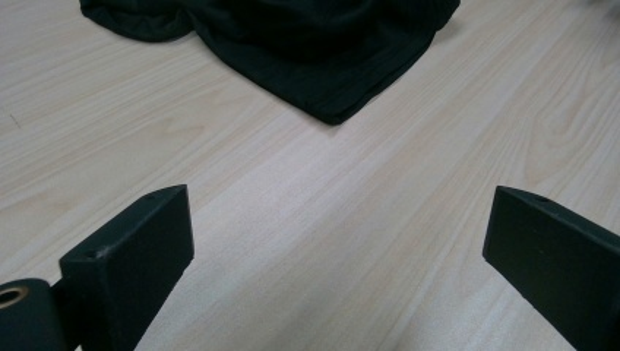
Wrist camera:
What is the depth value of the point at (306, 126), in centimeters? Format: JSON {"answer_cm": 20.1}
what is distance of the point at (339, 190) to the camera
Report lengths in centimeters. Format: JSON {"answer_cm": 17.2}
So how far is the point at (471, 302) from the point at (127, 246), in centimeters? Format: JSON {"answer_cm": 13.6}
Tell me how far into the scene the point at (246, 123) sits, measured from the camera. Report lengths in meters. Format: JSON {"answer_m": 0.201}
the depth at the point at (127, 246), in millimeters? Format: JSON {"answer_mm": 63}
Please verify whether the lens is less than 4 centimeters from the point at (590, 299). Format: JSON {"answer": false}
